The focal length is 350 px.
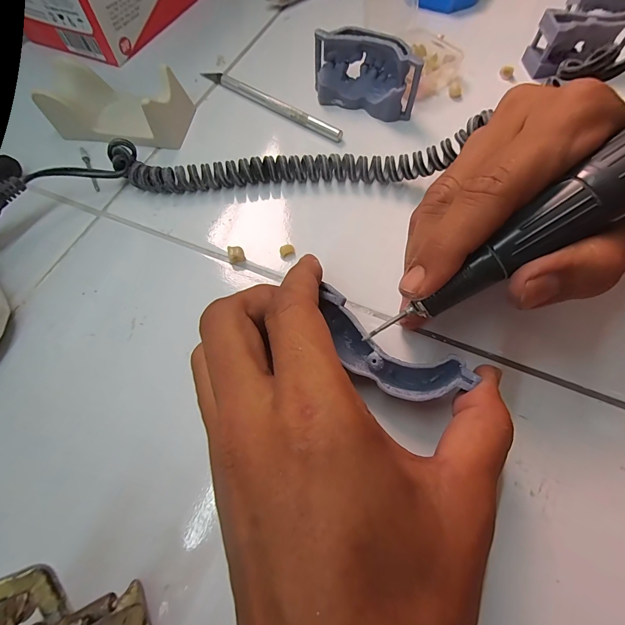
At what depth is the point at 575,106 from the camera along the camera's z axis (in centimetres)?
12.5

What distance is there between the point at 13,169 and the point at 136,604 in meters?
0.265

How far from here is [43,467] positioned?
154mm

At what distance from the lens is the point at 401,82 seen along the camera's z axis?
0.241 metres

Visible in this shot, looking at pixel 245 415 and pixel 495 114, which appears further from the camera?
pixel 495 114

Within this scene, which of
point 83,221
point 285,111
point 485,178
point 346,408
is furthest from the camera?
point 285,111

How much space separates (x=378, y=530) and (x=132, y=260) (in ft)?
0.648

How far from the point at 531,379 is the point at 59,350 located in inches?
9.81

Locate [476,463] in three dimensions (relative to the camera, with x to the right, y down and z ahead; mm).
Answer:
(57, 53, 120)

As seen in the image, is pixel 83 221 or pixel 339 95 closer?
pixel 83 221

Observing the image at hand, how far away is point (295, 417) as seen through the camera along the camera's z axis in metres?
0.099

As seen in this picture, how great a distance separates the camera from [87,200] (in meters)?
0.232

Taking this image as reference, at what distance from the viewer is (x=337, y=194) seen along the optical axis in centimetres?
23.2

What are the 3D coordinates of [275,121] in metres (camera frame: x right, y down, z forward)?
(-0.028, -0.146, 0.264)

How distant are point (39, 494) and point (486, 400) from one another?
0.190m

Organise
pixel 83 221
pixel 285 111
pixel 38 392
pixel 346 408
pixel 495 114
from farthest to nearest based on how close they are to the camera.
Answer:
pixel 285 111 → pixel 83 221 → pixel 38 392 → pixel 495 114 → pixel 346 408

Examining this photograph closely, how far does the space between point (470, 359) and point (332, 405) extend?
113mm

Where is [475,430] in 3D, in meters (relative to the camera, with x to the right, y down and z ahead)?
(0.061, 0.044, 0.129)

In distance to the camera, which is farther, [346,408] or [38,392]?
[38,392]

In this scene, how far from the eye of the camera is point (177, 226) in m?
0.223

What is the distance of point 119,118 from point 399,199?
8.41 inches

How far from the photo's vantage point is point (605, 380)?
0.577 ft

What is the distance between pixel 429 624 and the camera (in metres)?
0.090
